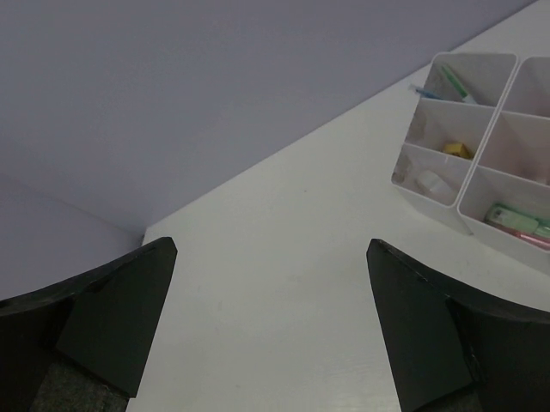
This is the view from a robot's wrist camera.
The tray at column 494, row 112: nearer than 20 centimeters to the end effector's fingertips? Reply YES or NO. NO
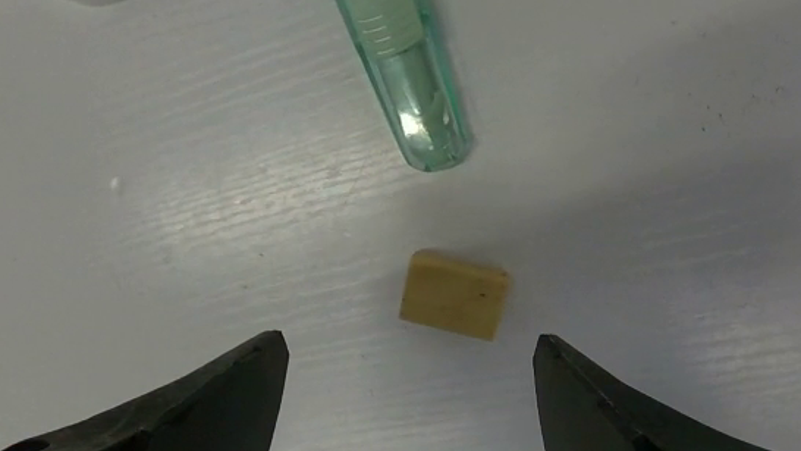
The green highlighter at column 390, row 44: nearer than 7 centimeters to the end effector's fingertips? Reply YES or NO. NO
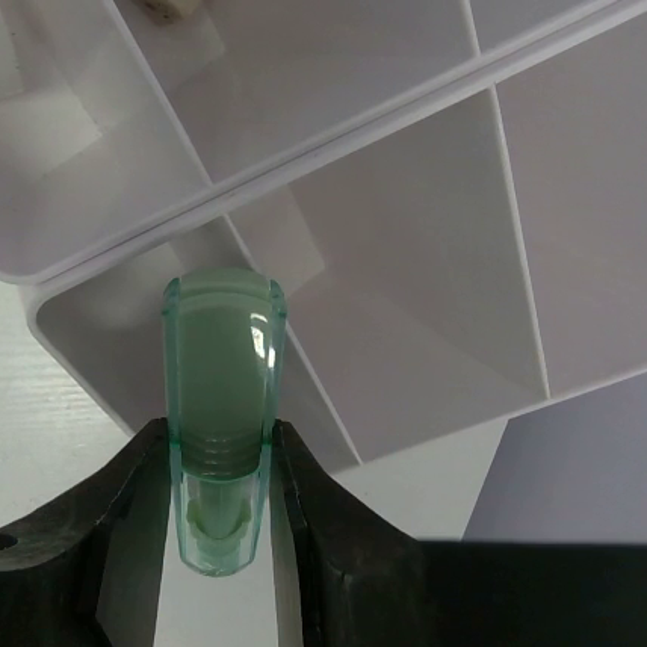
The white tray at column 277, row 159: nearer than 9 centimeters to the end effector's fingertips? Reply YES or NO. YES
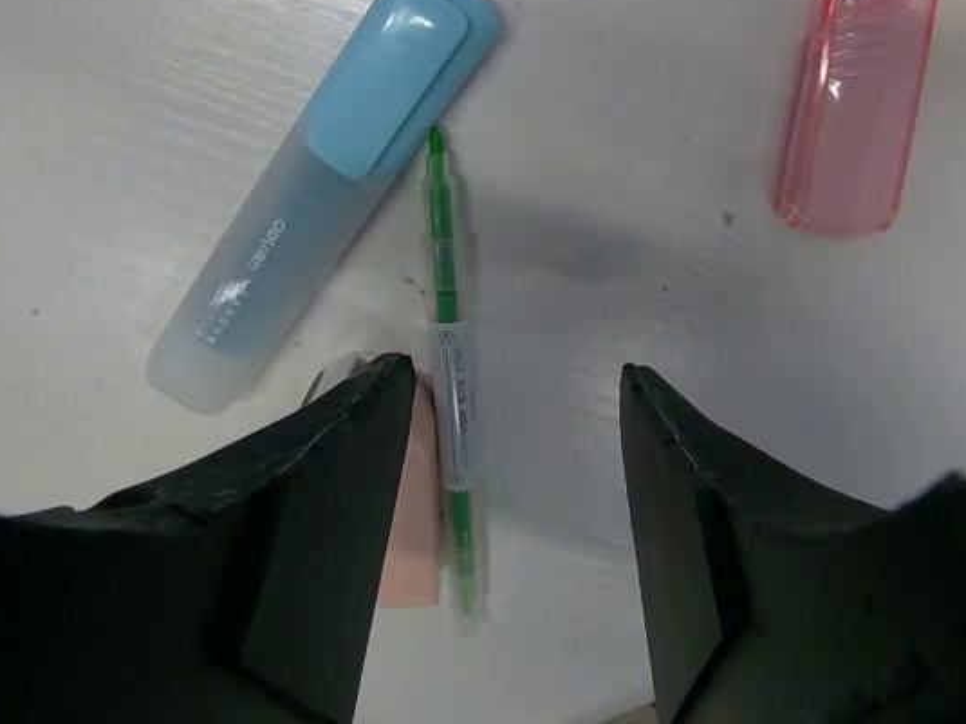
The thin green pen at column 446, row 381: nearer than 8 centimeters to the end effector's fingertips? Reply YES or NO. YES
